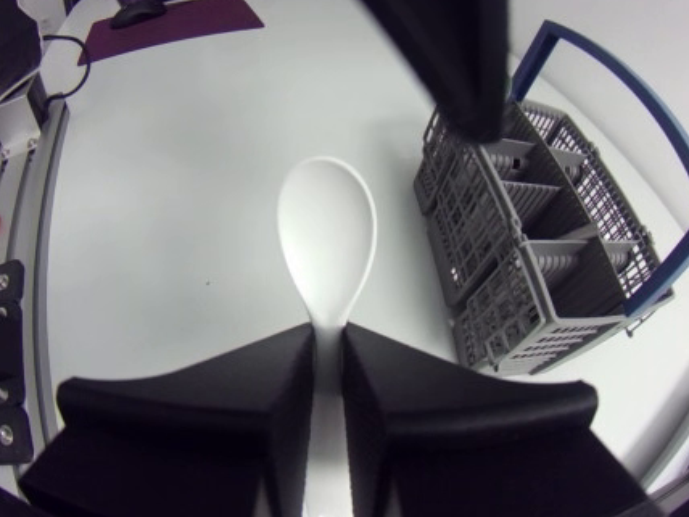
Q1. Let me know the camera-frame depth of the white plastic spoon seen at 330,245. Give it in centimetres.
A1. 10 centimetres

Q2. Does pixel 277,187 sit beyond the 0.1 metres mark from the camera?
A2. Yes

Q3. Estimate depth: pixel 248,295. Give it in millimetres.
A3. 278 millimetres

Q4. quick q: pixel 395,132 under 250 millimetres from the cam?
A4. No

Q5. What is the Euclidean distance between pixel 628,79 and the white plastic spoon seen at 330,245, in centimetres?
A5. 22 centimetres

